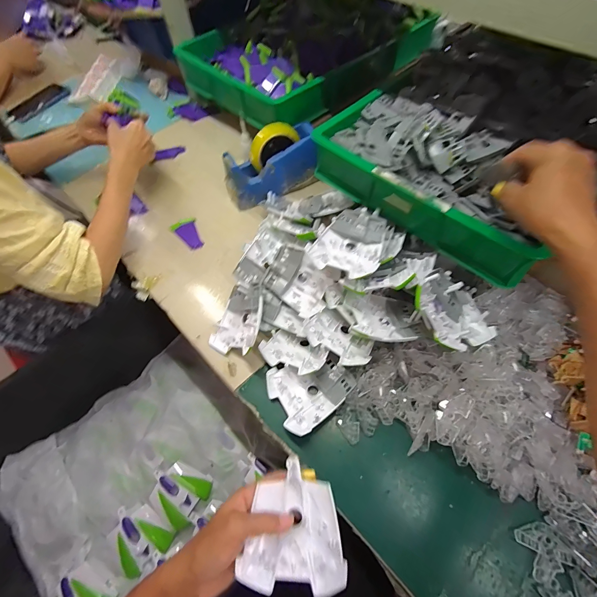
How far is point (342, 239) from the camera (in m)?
0.441
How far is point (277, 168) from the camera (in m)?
0.584
